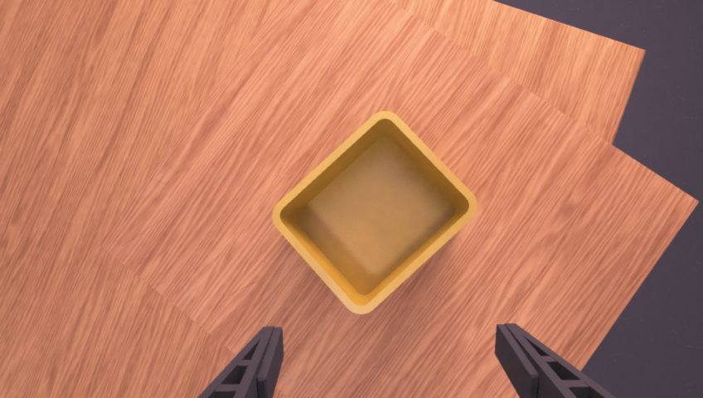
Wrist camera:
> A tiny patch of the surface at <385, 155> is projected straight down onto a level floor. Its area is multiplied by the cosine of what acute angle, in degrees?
0
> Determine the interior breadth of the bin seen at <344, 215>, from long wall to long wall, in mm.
97
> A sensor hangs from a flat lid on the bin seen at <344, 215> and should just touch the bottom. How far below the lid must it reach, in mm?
59
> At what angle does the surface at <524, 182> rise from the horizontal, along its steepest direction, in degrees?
0
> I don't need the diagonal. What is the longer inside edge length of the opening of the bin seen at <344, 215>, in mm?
116
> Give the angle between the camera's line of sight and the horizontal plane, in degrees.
83
